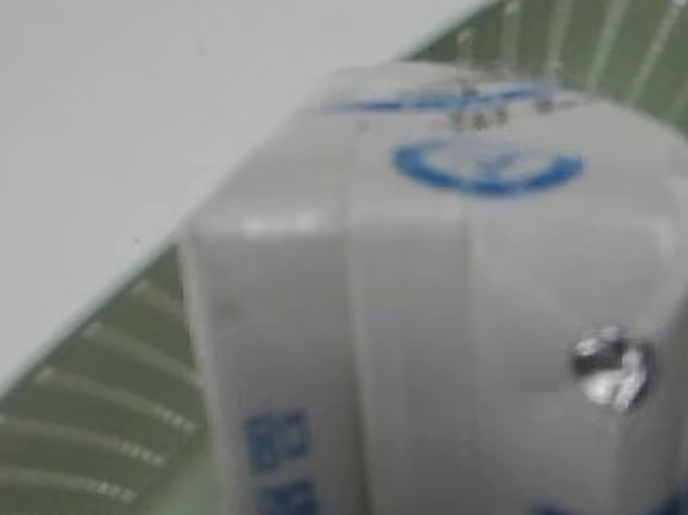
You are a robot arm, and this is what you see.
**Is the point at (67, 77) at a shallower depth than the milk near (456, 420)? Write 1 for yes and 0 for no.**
0

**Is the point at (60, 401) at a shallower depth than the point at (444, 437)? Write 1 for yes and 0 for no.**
0

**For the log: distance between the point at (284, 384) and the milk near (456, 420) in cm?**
1.3 centimeters

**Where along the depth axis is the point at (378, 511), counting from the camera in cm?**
8.0 centimeters

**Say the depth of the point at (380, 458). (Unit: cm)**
7.8 centimeters

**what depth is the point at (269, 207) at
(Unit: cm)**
7.4 centimeters

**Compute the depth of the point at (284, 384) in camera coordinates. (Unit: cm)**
7.7 centimeters

